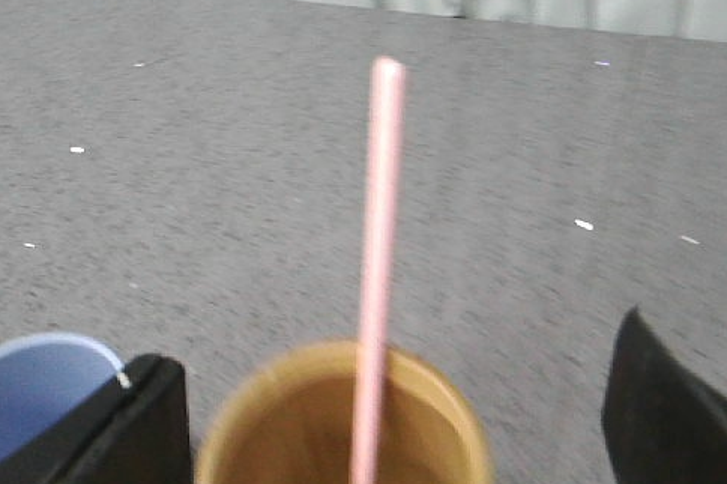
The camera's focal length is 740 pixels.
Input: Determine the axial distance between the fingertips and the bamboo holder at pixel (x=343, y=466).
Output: About 118 millimeters along the axis.
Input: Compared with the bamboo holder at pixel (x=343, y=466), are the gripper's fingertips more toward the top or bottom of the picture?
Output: The gripper's fingertips are nearer the top of the picture than the bamboo holder at pixel (x=343, y=466).
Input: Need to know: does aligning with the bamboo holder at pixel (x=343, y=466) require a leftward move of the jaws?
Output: yes
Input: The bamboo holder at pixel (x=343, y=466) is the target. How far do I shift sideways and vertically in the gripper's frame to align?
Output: You'd move 16 millimeters to the left and 113 millimeters down.
